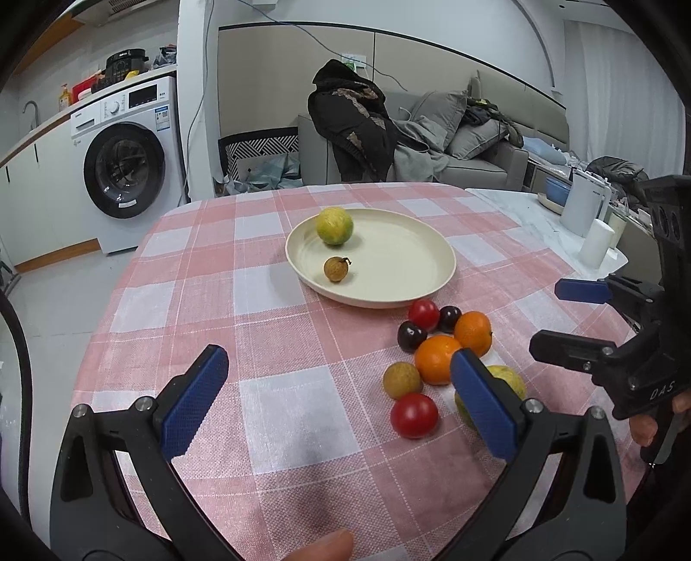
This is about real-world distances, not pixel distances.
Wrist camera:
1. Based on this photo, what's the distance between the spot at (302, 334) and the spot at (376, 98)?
47.9 inches
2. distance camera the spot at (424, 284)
11.5 inches
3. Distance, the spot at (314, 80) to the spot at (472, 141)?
38.2 inches
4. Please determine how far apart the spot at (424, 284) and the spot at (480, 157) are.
65.6 inches
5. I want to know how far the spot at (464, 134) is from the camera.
52.1 inches
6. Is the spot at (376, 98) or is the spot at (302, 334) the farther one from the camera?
the spot at (376, 98)
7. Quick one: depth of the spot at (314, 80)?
41.3 inches
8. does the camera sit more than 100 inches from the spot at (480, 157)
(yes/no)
no
